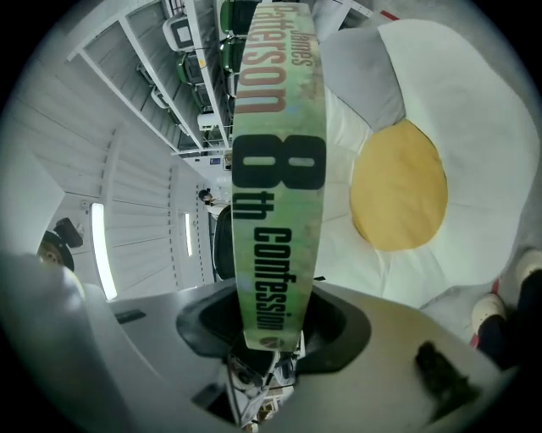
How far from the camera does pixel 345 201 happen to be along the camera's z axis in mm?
484

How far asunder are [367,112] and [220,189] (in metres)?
5.155

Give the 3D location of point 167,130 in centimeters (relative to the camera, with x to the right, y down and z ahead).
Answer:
(-153.3, -124.3, 130.4)

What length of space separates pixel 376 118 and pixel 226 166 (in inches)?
211.53

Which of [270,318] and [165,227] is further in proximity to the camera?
[165,227]

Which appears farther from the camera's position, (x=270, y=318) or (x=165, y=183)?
(x=165, y=183)

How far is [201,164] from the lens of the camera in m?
4.824

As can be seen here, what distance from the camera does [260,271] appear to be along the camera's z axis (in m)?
0.067

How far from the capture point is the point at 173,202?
294.0cm

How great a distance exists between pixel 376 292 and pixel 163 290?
3.840m

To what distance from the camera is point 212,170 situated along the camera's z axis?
4.891 m

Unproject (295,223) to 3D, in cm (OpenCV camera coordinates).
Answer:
(1.0, 0.3, 6.1)

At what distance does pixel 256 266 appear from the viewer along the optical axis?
67 millimetres

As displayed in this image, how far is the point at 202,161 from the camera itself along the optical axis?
189.96 inches

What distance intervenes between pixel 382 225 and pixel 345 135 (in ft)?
1.092

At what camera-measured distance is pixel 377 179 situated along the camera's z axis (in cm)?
33.8

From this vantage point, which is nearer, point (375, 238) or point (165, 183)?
point (375, 238)
